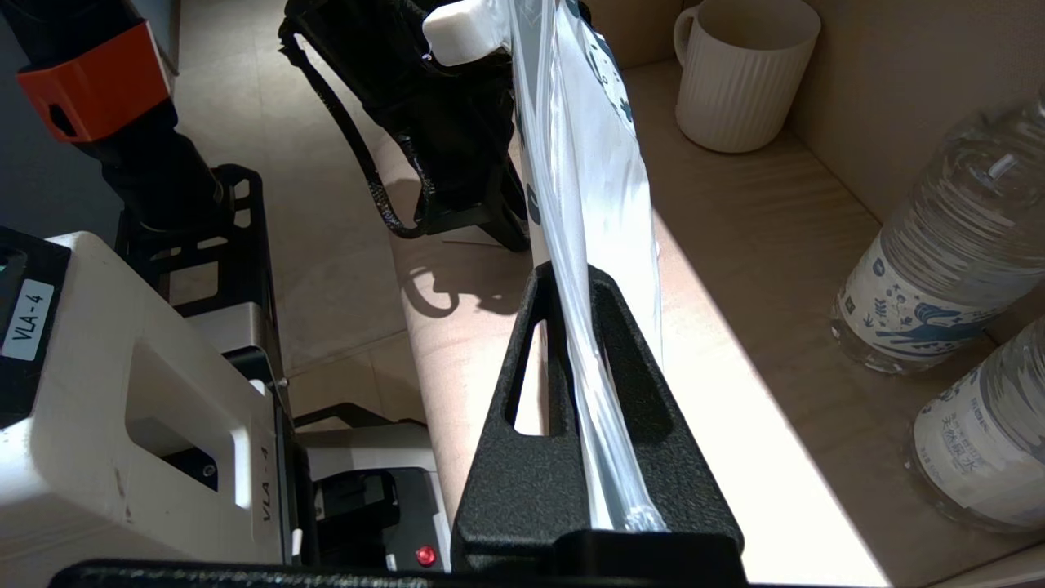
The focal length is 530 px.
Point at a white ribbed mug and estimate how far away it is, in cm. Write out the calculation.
Location: (723, 95)
Endpoints: (682, 76), (801, 76)
Size in pixels = 801 - 682 = 119 px
True size ~ 8.5 cm
Distance from the camera = focal length * true size / size in pixels = 530 * 8.5 / 119 = 37.9 cm
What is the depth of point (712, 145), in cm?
43.7
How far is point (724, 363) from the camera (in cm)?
33.3
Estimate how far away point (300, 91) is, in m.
1.909
